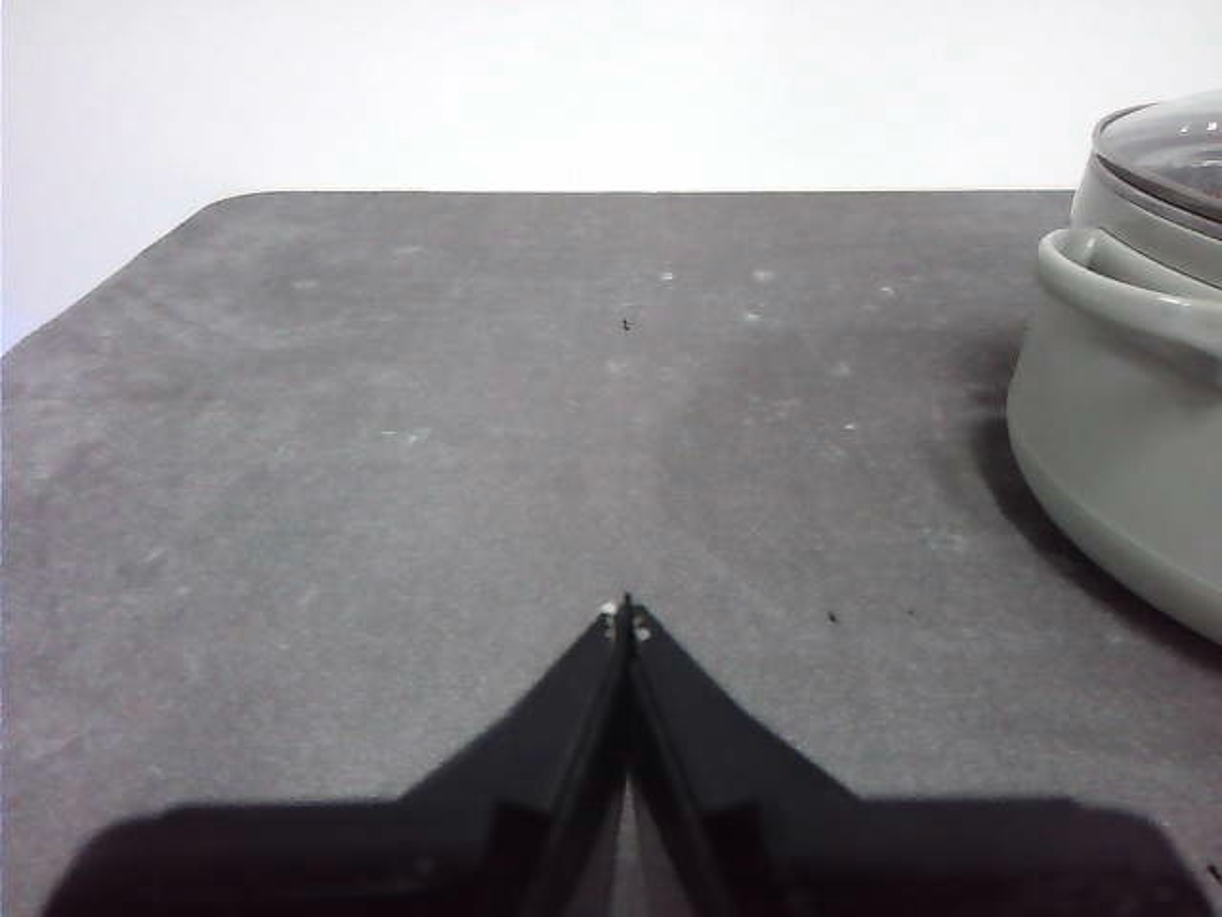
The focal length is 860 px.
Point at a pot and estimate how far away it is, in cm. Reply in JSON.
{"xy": [1114, 409], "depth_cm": 27.9}
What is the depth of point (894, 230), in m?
0.647
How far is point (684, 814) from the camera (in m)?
0.081
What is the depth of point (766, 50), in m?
0.664
